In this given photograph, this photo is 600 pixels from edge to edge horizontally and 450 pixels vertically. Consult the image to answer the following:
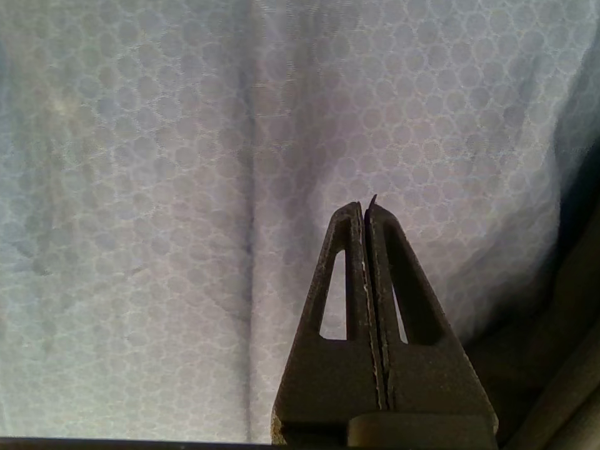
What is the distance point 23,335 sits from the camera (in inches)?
6.31

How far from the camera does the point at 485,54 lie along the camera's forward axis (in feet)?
0.413

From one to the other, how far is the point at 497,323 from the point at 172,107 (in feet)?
0.503

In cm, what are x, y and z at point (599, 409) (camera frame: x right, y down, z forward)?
(10.2, 6.3, 12.9)

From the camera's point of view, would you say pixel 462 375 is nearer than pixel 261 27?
Yes

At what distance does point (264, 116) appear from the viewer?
127 mm

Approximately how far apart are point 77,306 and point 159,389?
0.151 ft

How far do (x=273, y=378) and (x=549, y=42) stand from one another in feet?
0.493

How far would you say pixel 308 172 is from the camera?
0.136 meters

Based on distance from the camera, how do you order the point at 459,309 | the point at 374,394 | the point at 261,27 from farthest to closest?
the point at 459,309
the point at 261,27
the point at 374,394

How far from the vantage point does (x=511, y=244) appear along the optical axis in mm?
153

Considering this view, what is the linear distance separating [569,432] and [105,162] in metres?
0.183

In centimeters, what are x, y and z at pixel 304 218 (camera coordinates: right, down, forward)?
(0.2, -0.2, 14.0)

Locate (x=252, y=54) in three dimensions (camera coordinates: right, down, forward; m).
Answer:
(-0.014, -0.050, 0.120)

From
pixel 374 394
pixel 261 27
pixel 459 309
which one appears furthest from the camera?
pixel 459 309

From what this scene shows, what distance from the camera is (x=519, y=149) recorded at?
0.136m

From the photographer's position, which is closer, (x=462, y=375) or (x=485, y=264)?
(x=462, y=375)

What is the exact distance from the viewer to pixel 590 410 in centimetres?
13.1

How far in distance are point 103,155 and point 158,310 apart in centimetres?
5.8

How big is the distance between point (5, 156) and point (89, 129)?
3.7 centimetres

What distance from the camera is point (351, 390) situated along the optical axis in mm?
71

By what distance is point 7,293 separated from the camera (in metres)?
0.155
